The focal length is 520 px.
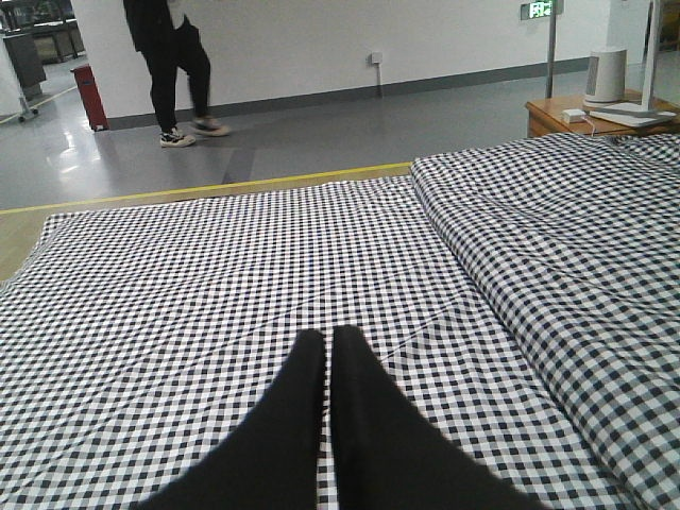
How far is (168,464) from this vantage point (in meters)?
0.663

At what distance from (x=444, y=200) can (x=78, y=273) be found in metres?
0.826

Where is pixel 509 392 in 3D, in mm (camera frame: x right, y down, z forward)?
(241, 212, 703)

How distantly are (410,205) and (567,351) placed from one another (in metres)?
0.668

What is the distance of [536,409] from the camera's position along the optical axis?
672 millimetres

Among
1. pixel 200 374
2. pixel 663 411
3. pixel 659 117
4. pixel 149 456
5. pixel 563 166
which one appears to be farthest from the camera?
pixel 659 117

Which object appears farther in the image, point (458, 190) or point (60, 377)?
point (458, 190)

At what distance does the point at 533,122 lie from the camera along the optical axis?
1996mm

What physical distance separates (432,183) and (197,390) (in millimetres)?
755

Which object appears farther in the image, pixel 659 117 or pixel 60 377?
pixel 659 117

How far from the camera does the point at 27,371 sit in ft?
2.828

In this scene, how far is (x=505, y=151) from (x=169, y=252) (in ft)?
2.811

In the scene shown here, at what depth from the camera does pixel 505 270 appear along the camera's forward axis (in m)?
0.862

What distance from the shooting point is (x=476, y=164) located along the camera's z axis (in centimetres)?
130.7

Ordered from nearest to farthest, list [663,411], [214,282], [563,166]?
[663,411]
[214,282]
[563,166]

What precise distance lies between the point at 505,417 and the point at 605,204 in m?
0.529

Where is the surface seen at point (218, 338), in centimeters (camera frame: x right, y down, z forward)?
(-18.4, 17.9, 89.0)

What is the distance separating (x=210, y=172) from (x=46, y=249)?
7.029 ft

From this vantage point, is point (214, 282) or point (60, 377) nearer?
point (60, 377)

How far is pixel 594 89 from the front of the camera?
6.026 ft

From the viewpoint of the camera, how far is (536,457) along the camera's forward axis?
61.2 centimetres

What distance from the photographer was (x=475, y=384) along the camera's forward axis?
0.726 meters

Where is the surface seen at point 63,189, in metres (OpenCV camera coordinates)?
(-1.747, -0.283, 3.511)
